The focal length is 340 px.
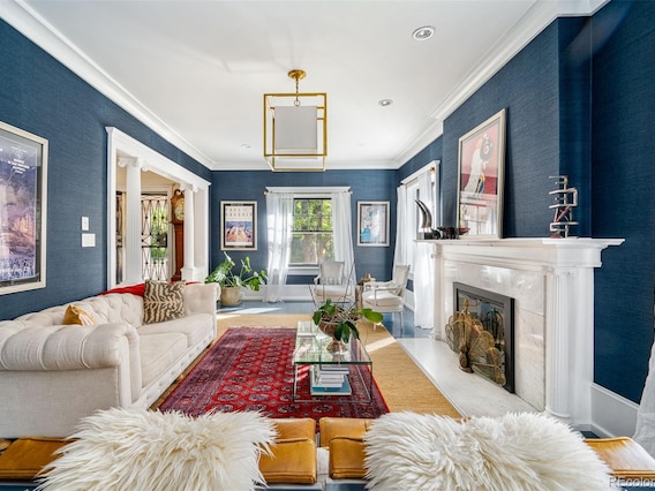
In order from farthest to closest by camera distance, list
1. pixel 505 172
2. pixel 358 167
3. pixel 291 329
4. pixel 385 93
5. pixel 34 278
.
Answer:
pixel 358 167 > pixel 291 329 > pixel 385 93 > pixel 505 172 > pixel 34 278

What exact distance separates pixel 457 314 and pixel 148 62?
382cm

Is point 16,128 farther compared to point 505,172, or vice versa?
point 505,172

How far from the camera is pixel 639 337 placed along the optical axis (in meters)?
2.06

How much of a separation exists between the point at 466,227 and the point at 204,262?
16.1 feet

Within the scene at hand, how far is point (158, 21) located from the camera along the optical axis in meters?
2.45

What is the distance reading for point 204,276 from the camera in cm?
654

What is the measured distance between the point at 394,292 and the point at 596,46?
11.4ft

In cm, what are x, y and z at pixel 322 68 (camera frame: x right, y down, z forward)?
(-5, -164, 316)

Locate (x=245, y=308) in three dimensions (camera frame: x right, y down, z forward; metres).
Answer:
(-1.54, 1.16, 6.28)

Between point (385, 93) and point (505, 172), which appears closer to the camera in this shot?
point (505, 172)

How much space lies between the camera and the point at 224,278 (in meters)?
6.50

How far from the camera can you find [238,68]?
313cm

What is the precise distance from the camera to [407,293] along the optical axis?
6356mm

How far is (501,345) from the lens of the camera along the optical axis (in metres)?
2.91

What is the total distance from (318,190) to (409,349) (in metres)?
4.03

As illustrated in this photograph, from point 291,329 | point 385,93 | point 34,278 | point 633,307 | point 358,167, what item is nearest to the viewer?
point 633,307

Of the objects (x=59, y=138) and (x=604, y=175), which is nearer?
(x=604, y=175)

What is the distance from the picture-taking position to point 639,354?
2.06 m

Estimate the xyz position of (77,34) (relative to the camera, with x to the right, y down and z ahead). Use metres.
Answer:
(-1.96, -1.66, 2.61)

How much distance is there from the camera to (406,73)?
3.32 m

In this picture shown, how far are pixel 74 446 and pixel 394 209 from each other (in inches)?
264

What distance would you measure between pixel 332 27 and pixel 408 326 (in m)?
3.91
